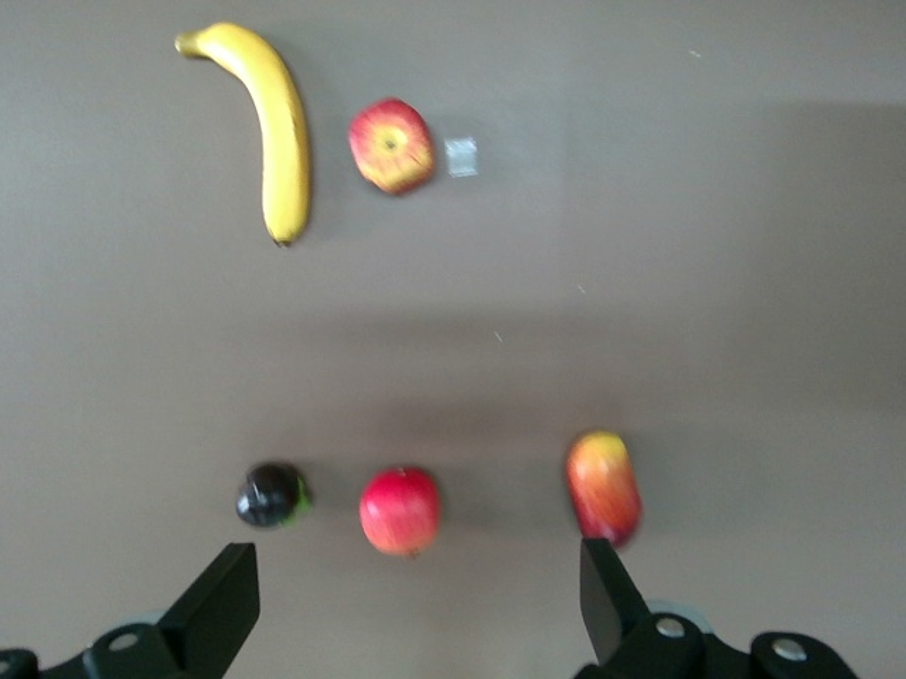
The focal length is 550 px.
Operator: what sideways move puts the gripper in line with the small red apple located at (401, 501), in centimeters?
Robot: left 4.2
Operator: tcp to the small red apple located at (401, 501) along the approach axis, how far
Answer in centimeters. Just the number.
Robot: 33.3
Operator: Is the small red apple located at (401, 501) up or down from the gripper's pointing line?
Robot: down
